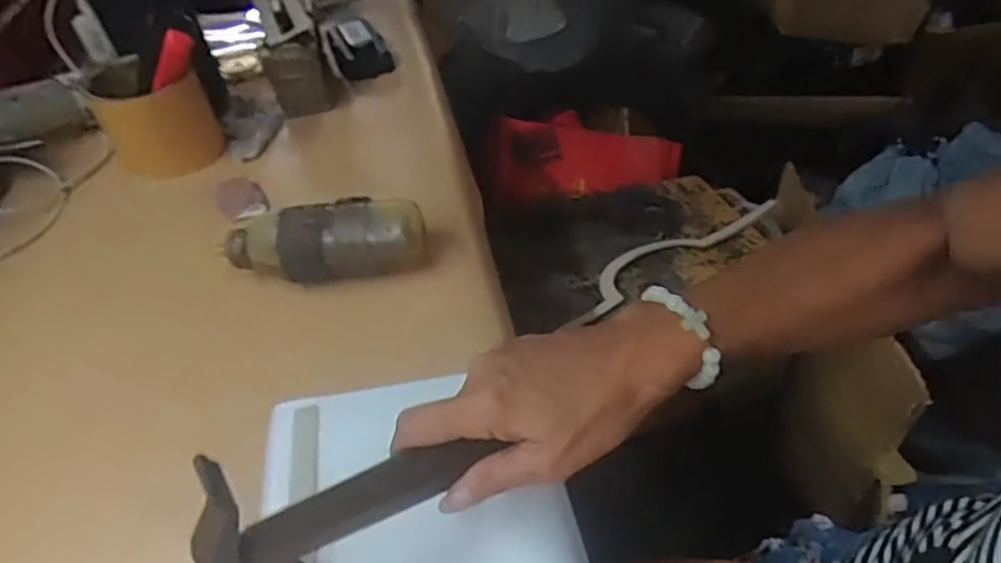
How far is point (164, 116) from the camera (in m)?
0.492
